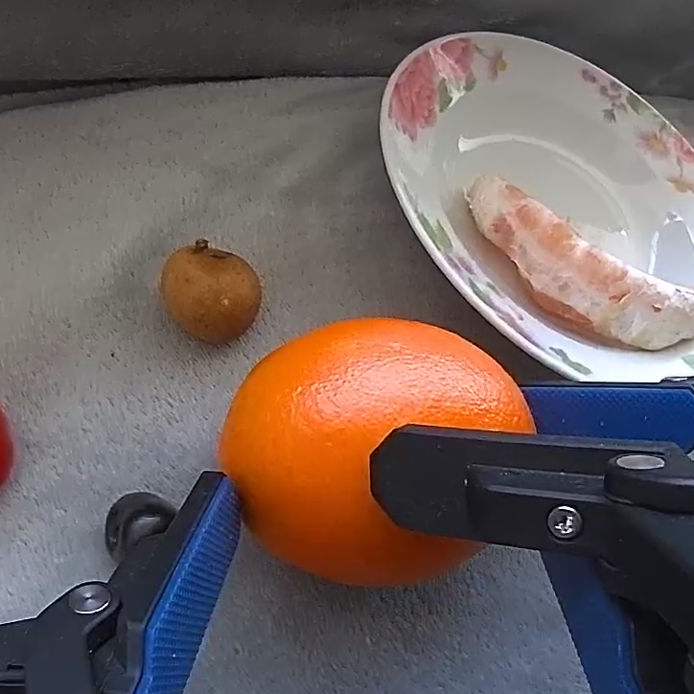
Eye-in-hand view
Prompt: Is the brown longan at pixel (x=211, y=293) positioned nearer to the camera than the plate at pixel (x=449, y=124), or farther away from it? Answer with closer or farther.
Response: closer

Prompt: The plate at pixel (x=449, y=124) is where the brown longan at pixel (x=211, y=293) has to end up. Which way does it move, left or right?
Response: right

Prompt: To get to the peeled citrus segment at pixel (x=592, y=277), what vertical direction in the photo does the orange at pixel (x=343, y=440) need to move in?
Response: up

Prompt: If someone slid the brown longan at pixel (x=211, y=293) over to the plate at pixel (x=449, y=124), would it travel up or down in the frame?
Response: up

